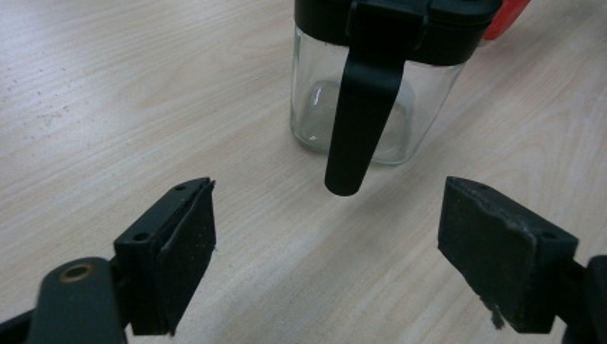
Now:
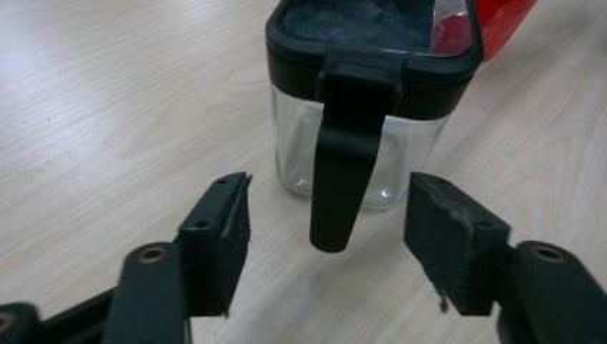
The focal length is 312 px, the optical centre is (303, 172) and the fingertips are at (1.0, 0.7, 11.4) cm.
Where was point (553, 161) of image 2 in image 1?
[552, 133]
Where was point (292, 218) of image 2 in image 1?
[305, 169]
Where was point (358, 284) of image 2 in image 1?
[366, 230]
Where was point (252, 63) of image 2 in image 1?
[265, 29]
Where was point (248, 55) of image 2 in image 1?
[261, 21]
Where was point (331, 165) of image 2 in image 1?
[353, 99]
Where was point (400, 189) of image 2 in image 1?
[408, 147]
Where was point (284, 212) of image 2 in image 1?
[296, 164]
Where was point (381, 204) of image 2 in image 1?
[390, 160]
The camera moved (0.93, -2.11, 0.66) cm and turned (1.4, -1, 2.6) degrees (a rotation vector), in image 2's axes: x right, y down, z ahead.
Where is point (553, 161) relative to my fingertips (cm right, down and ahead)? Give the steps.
Same point in image 1: (552, 133)
Lens distortion: small
Without the rotation = (552, 133) rotated by (-1.4, 1, -2.6) degrees = (558, 129)
Parallax in y = 129 - 161 = -32 px
Pixels from centre = 129 - 172 = -43 px
Depth = (focal length × move down - pixels from centre × move ahead) / parallax = (312 × (-2.11) - (-43) × 0.66) / (-32) = (-658.32 - (-28.38)) / (-32) = -629.94 / (-32) = 19.7 cm
Right of the camera ≈ 16.0 cm
Down from the camera ≈ -0.7 cm
From the fingertips = (right, down, depth) - fingertips = (16.0, -0.7, 19.7) - (1.0, 0.7, 11.4) = (15.0, -1.4, 8.3) cm
Between the fingers? no
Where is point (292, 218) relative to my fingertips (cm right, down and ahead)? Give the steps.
Same point in image 1: (305, 169)
Lens distortion: small
Without the rotation = (305, 169) rotated by (-1.4, 1, -2.6) degrees = (310, 176)
Parallax in y = 176 - 218 = -42 px
Pixels from centre = 176 - 172 = 4 px
Depth = (focal length × move down - pixels from centre × move ahead) / parallax = (312 × (-2.11) - 4 × 0.66) / (-42) = (-658.32 - 2.64) / (-42) = -660.96 / (-42) = 15.7 cm
Right of the camera = (x - centre x) × depth / focal length = (292 - 303) × 15.7 / 312 = -0.6 cm
Down from the camera = (y - centre y) × depth / focal length = (218 - 172) × 15.7 / 312 = 2.3 cm
From the fingertips = (right, down, depth) - fingertips = (-0.6, 2.3, 15.7) - (1.0, 0.7, 11.4) = (-1.6, 1.6, 4.3) cm
Between the fingers? no
